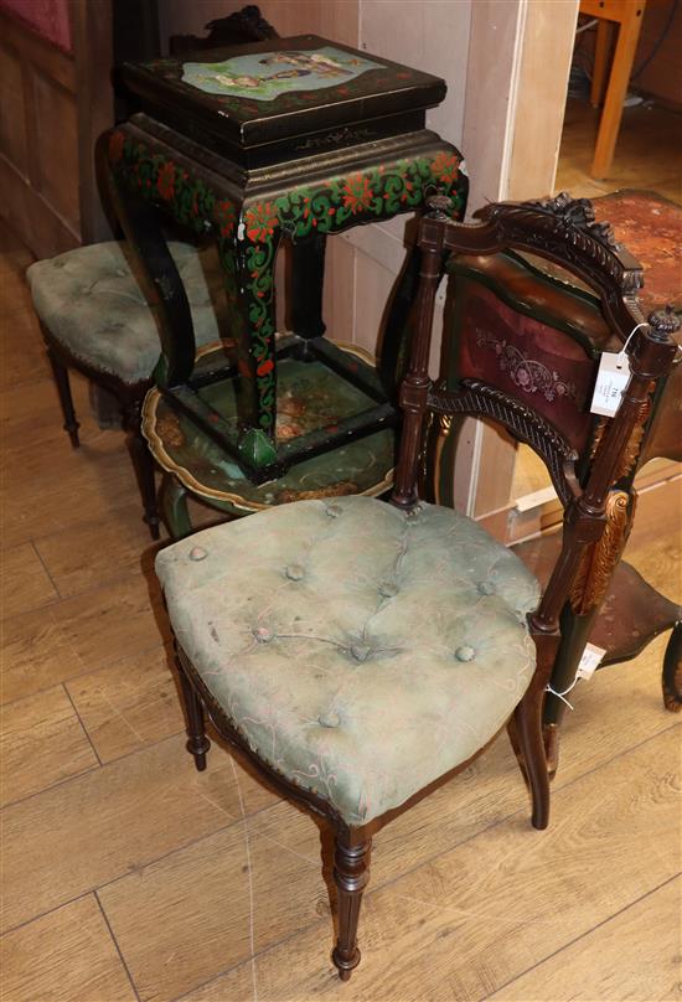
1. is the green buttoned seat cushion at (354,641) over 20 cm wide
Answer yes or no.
yes
